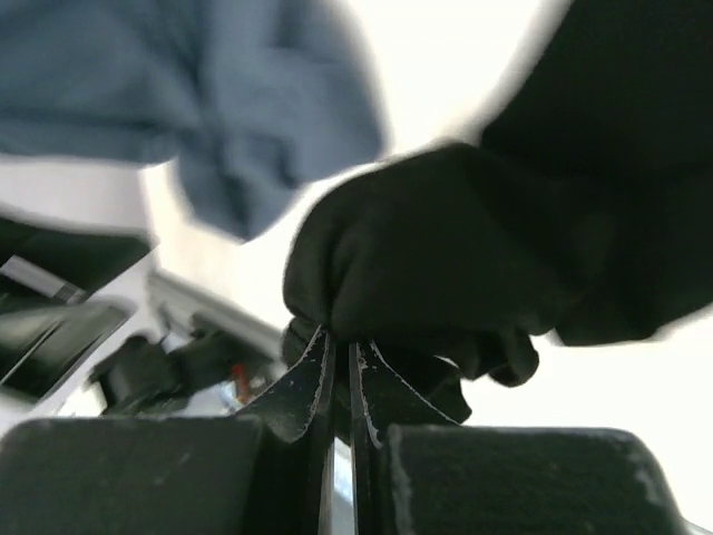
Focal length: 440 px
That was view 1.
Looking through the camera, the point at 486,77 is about 231 millimetres away.
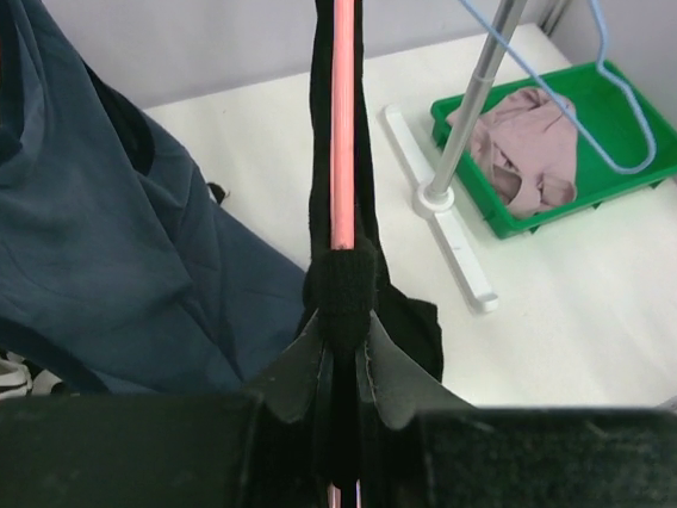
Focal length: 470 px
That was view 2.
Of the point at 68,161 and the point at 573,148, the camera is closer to the point at 68,161.
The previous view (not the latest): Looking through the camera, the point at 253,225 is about 432 millimetres away.
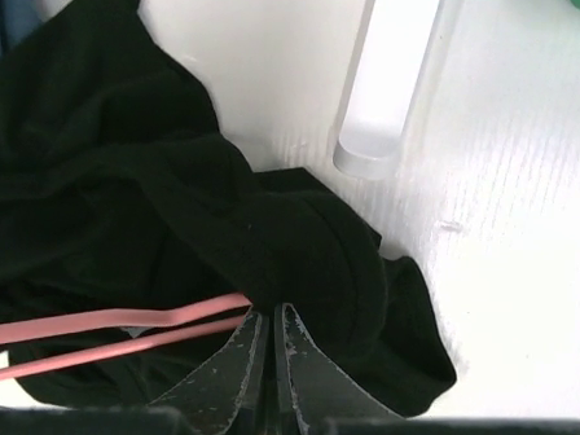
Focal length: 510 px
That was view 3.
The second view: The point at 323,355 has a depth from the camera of 98 millimetres.
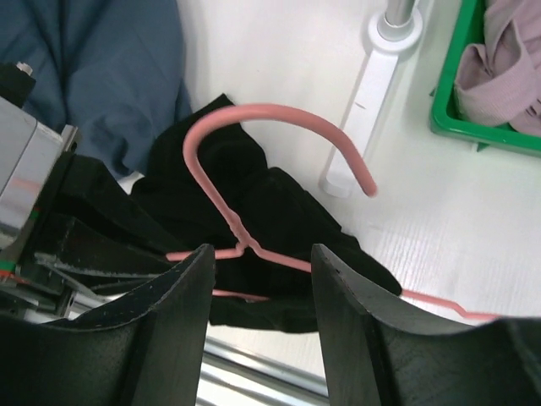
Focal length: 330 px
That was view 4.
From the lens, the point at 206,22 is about 405 millimetres away.
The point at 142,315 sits 73 millimetres from the camera.
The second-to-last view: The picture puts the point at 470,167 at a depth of 259 millimetres.
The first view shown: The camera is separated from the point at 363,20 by 280 millimetres.
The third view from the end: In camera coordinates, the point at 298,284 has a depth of 592 millimetres.
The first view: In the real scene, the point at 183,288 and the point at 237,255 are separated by 195 millimetres, point to point.
